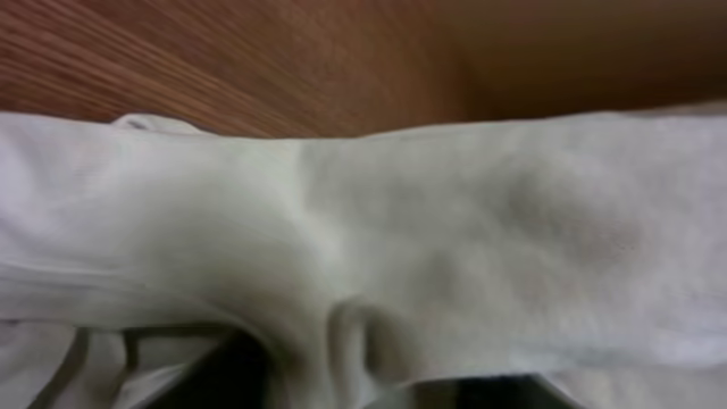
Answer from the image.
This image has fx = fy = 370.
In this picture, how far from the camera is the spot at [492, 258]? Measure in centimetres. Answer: I'd say 11.5 centimetres.
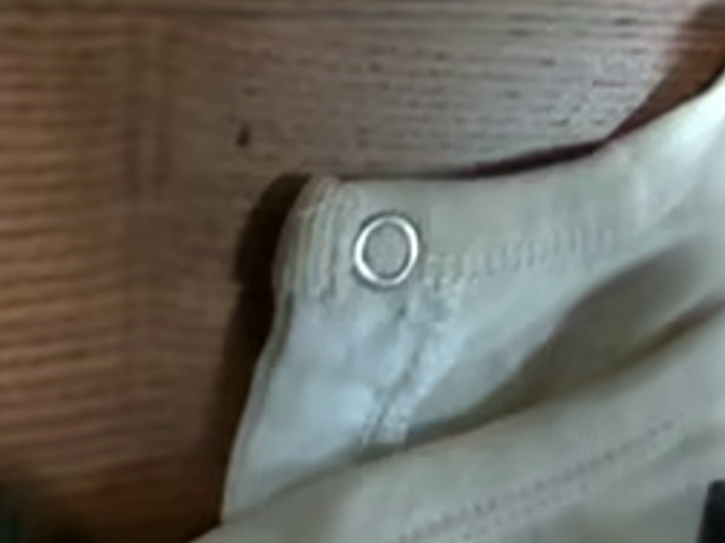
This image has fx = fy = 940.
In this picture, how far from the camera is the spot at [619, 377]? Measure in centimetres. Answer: I'd say 13.6 centimetres.
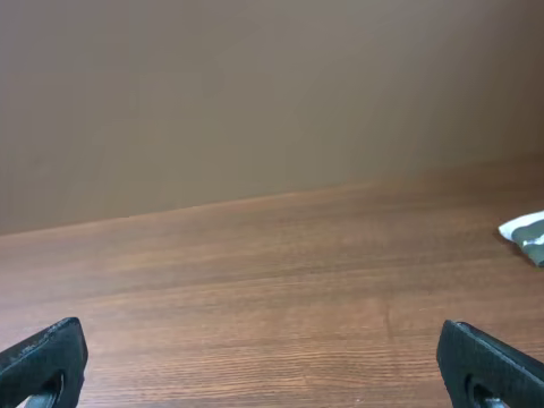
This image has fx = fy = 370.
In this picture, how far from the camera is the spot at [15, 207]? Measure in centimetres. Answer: I'd say 67.2 centimetres.
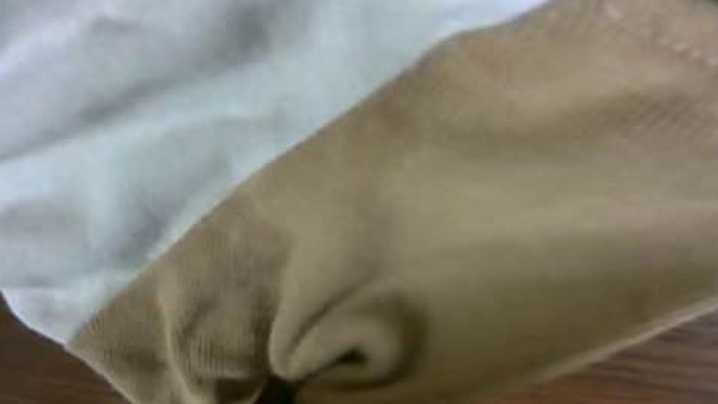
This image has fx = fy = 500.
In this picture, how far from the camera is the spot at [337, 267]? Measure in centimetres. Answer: I'd say 8.1 centimetres.
